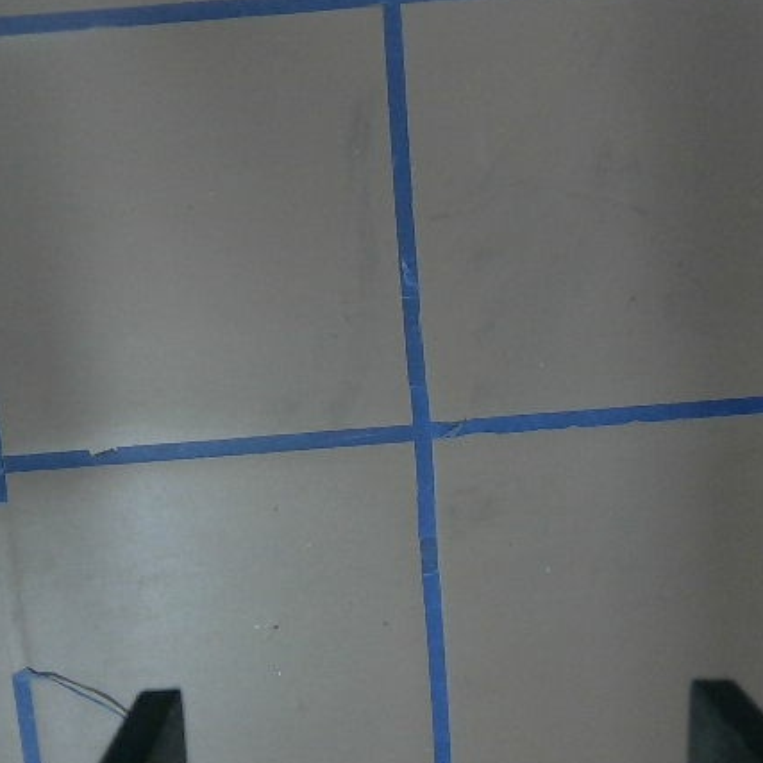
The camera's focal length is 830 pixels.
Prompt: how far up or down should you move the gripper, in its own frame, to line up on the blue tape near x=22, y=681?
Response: 5.4 in down

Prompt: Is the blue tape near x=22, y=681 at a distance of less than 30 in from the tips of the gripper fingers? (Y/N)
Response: Y

